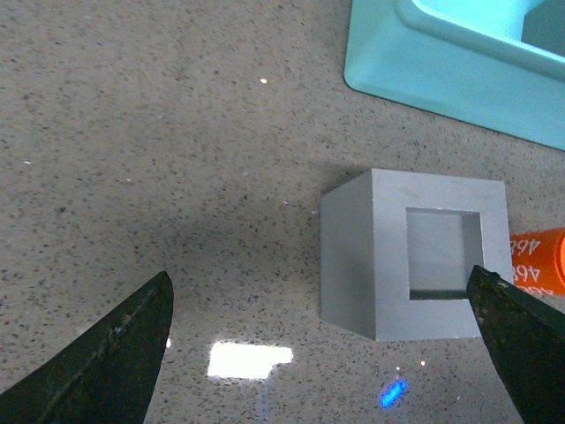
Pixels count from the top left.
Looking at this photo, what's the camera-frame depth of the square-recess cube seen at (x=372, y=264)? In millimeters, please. Somewhere near 183mm.
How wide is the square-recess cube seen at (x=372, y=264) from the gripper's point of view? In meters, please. The square-recess cube seen at (x=372, y=264): about 0.116m.
